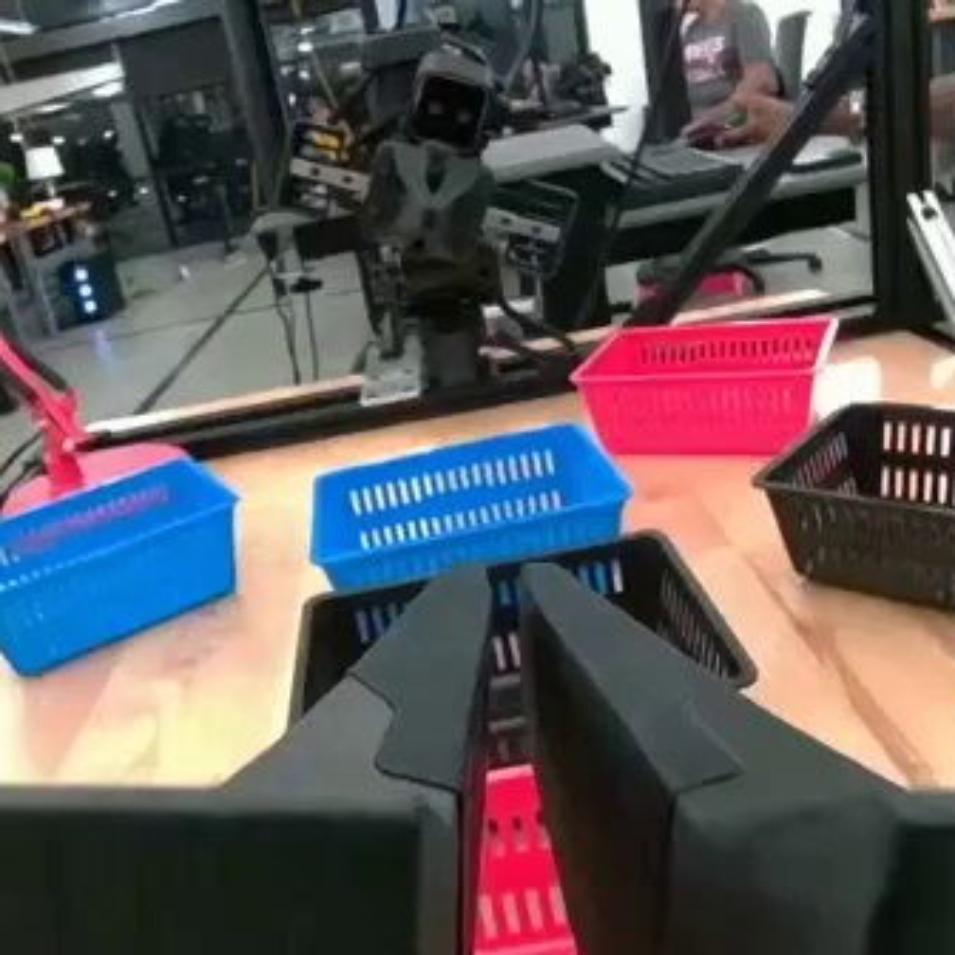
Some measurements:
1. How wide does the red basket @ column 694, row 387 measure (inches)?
~5.5 inches
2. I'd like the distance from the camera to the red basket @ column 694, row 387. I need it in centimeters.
~56.7 centimeters
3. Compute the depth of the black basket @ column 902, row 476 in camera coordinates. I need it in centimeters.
~46.5 centimeters
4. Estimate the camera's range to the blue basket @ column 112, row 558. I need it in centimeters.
~48.8 centimeters
